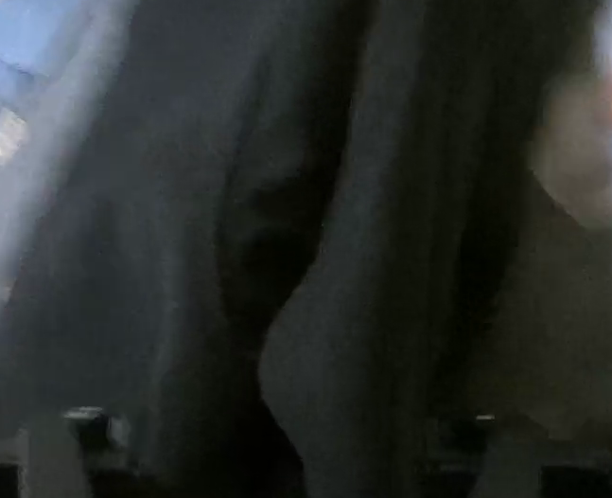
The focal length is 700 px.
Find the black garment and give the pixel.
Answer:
(341,151)

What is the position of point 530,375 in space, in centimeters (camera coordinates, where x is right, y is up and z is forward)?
(5.2, -3.0, 15.7)

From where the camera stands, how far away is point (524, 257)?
17.3 cm

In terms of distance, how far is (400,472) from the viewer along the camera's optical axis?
93 mm

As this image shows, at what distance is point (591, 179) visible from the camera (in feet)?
0.538

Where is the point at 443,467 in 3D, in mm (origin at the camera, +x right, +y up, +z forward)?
(19, -30, 93)

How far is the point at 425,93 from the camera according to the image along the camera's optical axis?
122mm

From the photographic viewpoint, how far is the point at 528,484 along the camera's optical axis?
77mm

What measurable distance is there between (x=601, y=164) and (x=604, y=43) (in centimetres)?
4.0

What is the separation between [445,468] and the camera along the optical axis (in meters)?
0.093

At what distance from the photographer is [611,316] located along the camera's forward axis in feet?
0.477

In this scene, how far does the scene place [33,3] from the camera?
0.840m
